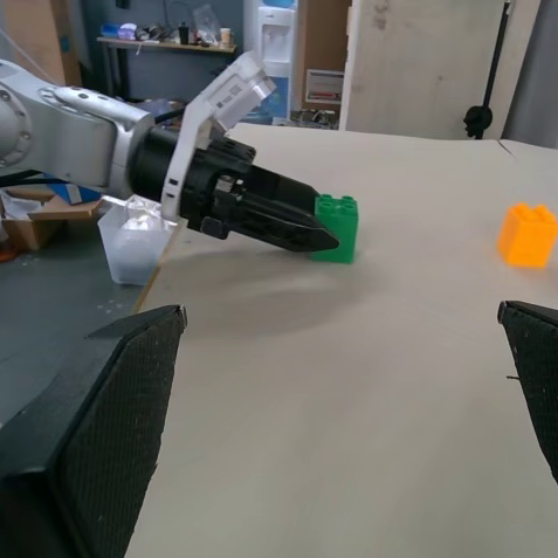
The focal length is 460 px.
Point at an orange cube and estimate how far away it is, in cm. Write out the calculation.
Position in the image: (530, 233)
Edge pixels: (518, 266), (538, 206)
Span in the image = √((538 - 518)² + (266 - 206)²) = 63 px
True span ≈ 4.9 cm
Depth = focal length · true span / span in the image = 460 · 4.9 / 63 = 35.8 cm
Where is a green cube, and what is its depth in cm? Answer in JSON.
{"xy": [337, 215], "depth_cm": 31.9}
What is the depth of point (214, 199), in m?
0.283
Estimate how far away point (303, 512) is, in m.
0.171
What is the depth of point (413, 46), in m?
1.021
